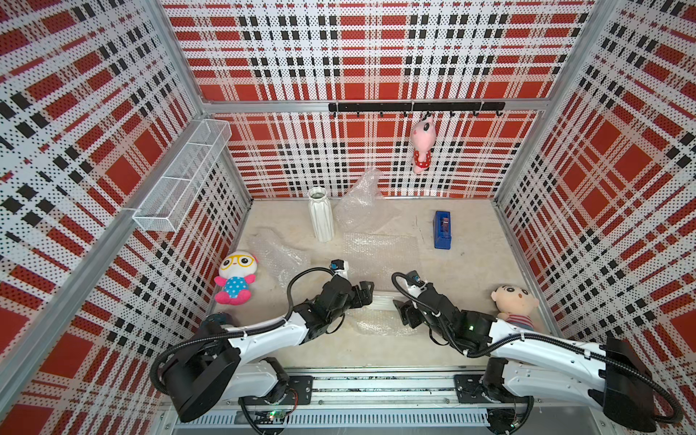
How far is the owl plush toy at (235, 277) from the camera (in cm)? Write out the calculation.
Actual size ≈ 19.2 cm
Endpoints: (232, 304), (238, 250)
Size in pixels = sqrt((238 - 232)^2 + (304 - 250)^2) = 54 px
Focal length ≈ 270 px
Depth = focal length * actual size / size in pixels = 270 * 19.2 / 54 = 96.0 cm
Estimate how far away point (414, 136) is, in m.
0.933
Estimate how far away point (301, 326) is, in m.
0.584
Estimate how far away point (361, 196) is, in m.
1.187
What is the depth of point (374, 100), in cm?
91.9
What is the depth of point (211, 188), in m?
0.998
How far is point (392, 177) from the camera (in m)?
1.223
